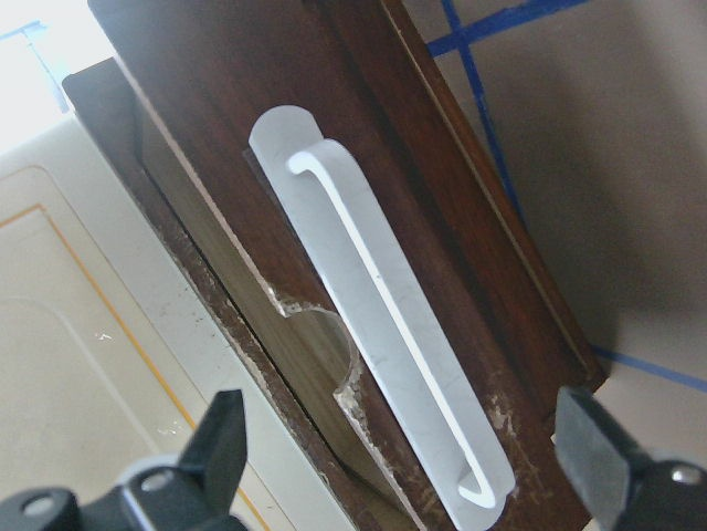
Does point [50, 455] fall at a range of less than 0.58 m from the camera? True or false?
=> True.
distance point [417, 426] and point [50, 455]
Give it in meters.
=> 0.19
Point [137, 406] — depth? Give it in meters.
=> 0.27
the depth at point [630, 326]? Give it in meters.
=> 0.33
